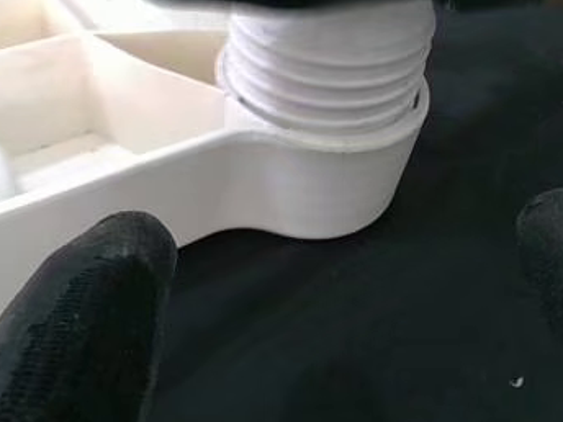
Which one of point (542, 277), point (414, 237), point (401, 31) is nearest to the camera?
point (542, 277)

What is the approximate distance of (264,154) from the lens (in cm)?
18.3

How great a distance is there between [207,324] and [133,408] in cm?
11.1

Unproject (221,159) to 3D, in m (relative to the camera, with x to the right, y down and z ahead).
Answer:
(-0.016, -0.014, 0.179)

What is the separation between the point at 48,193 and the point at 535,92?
0.214m

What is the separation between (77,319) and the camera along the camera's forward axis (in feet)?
0.235

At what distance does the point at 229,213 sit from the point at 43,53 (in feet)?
0.229

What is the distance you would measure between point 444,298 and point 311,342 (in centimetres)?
4.4

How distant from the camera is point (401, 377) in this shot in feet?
0.610

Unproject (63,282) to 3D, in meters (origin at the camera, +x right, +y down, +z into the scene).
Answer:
(-0.024, 0.008, 0.076)

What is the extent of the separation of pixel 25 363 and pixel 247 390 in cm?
11.8

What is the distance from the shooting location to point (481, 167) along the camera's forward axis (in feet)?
0.801

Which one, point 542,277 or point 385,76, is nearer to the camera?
point 542,277

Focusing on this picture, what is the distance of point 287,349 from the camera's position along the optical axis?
0.614 ft

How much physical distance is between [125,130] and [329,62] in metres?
0.074

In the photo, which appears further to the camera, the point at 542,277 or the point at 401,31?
the point at 401,31

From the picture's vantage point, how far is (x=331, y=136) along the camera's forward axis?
181mm

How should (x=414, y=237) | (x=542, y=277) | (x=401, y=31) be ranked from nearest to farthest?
1. (x=542, y=277)
2. (x=401, y=31)
3. (x=414, y=237)

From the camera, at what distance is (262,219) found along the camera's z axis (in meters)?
0.205

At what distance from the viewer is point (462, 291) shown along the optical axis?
20.5 centimetres

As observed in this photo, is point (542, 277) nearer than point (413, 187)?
Yes

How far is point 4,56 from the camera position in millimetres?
180

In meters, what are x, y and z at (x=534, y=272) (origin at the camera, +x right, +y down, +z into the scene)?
(0.035, 0.008, 0.092)
